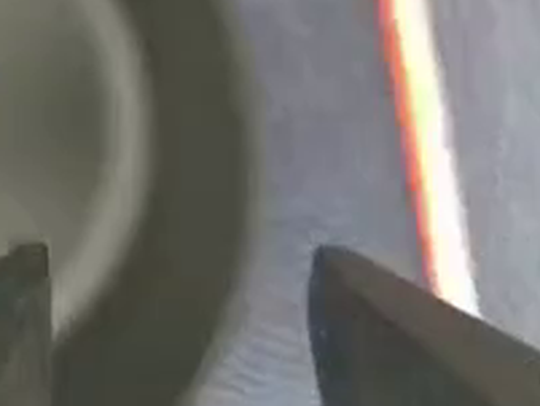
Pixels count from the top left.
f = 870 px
How far does the camera sit from point x=412, y=203 (mm)? Answer: 225
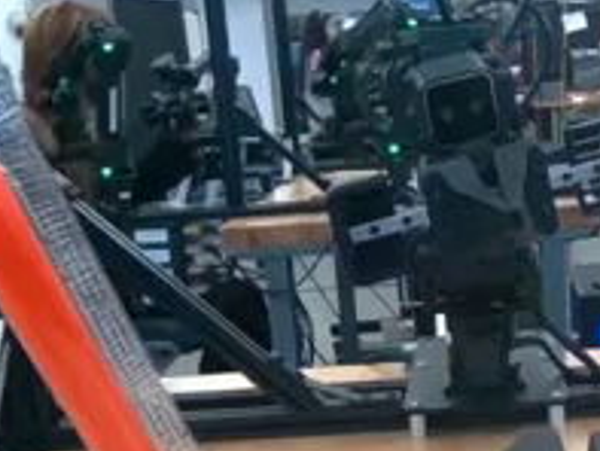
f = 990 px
How far does the camera sit from point x=223, y=141 (mm)? Answer: 2338
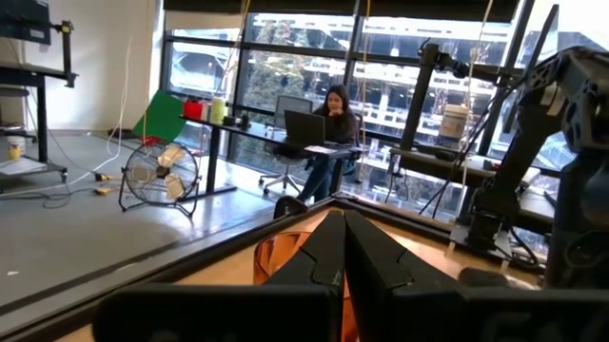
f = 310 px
How far does the camera sit from point x=41, y=100 (mm)? Answer: 2527
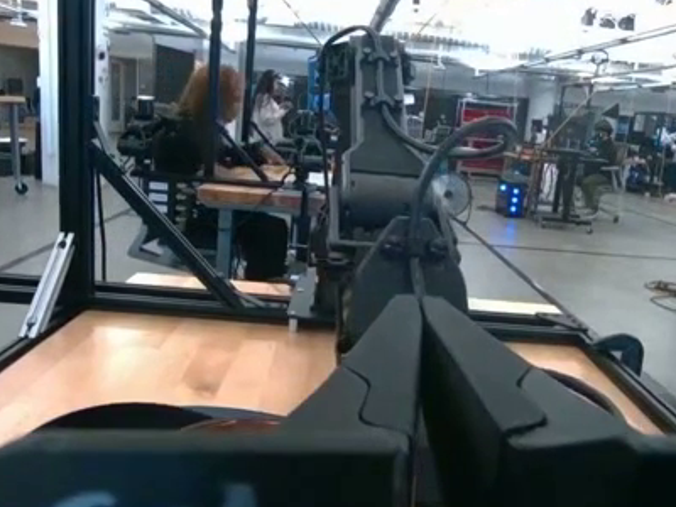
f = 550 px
How far does the camera sit from point x=458, y=38 (mm)? Answer: 4811
